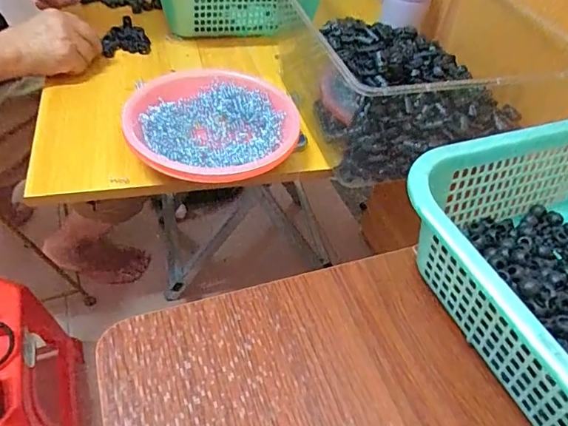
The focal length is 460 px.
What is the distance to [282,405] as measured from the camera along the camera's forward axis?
0.329 metres

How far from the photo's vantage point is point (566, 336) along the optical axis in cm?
32.7

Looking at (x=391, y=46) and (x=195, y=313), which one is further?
(x=391, y=46)

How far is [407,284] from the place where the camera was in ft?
1.366

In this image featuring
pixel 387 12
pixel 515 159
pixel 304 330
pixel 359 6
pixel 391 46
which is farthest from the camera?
pixel 359 6

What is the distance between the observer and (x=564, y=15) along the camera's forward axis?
59.7 cm

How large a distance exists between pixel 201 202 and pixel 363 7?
24.41 inches

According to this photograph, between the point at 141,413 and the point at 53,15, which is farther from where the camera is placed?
the point at 53,15

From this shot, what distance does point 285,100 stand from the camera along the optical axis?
0.574m

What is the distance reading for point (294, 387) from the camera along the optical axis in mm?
339

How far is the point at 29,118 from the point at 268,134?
1.200 feet

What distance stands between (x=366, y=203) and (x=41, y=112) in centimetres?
82.6

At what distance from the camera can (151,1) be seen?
856mm

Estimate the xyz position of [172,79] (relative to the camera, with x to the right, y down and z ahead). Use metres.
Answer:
(-0.144, -0.173, 0.600)

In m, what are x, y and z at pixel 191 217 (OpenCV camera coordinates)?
(-0.234, 0.012, 1.167)

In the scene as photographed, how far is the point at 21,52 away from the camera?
0.619 meters

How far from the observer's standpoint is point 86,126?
2.233 ft

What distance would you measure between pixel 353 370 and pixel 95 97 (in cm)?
53.9

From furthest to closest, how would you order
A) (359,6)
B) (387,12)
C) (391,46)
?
(359,6), (387,12), (391,46)

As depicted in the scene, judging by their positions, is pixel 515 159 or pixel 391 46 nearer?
pixel 515 159

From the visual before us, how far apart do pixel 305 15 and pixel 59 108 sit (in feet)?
1.411

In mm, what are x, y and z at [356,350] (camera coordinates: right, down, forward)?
(57, 108, 364)

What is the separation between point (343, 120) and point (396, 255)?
21.3 cm
